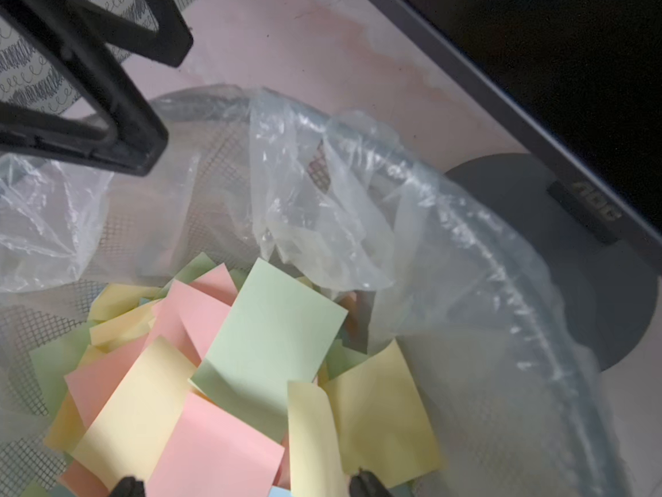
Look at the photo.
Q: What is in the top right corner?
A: It is a black AOC monitor on a stand.
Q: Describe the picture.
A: A mesh bin lined with clear plastic holds a pile of pastel sticky notes, with a monitor beside it and black gripper parts at the photo's edges.
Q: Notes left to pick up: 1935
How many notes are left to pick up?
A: There are 1935 notes left to pick up.
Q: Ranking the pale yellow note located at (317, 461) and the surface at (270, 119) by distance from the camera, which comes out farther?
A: the pale yellow note located at (317, 461)
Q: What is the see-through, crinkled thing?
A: A clear plastic bin liner.
